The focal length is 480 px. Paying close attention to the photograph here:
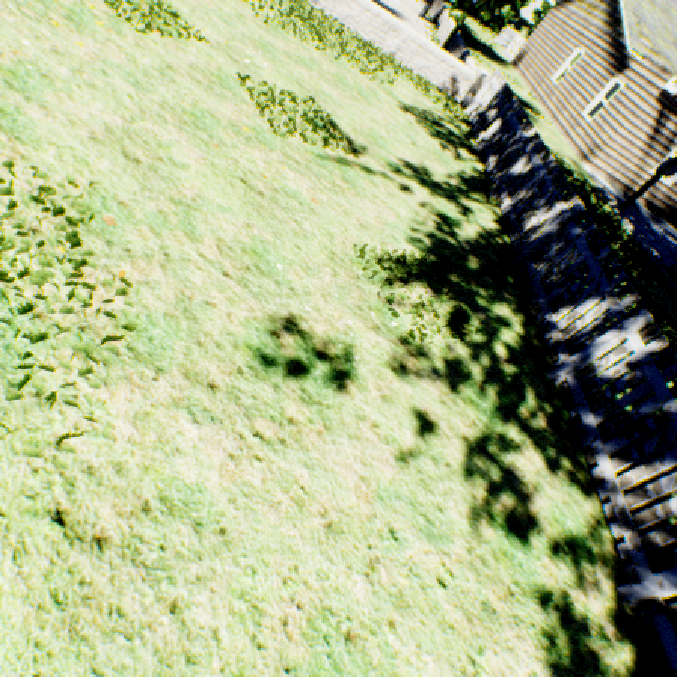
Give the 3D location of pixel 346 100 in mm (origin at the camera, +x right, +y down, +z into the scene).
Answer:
(114, -4566, 9060)

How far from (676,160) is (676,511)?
46.5 ft

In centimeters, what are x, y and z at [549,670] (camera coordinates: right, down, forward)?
(142, 226, 352)

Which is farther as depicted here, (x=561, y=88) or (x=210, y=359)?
(x=561, y=88)

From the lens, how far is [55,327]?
3040 mm

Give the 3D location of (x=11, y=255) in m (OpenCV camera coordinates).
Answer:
(-2.29, -0.58, 3.18)

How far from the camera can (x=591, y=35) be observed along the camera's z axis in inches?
859

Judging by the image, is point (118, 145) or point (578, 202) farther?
point (578, 202)

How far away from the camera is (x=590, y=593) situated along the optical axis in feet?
13.8

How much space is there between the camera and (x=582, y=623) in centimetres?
396

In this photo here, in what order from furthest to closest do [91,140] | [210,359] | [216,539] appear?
[91,140] > [210,359] > [216,539]

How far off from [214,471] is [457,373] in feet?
9.85

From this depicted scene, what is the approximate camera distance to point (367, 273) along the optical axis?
5.48 metres

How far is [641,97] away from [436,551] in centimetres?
1908

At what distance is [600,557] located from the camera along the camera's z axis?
4.58 m

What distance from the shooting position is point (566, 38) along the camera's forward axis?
2396cm

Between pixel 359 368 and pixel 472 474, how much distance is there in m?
1.33

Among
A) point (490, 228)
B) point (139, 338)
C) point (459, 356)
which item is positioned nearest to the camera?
point (139, 338)

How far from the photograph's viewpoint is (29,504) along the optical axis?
239 cm

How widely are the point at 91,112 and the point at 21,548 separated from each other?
13.8 feet

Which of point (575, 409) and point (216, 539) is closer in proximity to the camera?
point (216, 539)

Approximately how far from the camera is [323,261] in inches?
205

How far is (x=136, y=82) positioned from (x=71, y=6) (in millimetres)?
1621
